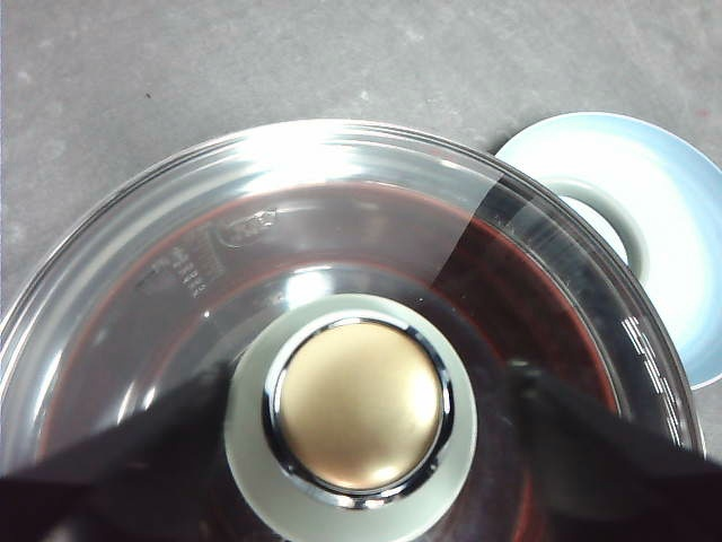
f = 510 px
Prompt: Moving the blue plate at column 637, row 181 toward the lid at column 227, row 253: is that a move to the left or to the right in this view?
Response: Left

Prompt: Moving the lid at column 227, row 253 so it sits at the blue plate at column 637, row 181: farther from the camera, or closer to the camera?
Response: Farther

